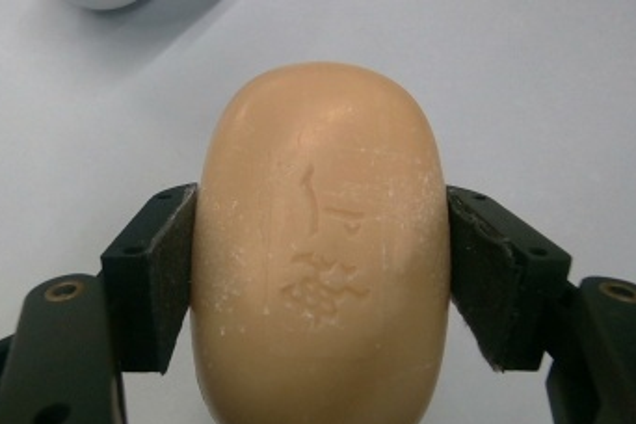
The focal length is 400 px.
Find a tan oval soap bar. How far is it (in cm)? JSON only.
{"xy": [320, 283], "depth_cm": 8.1}
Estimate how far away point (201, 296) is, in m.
0.09
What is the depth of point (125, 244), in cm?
7.6
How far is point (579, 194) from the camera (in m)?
0.20
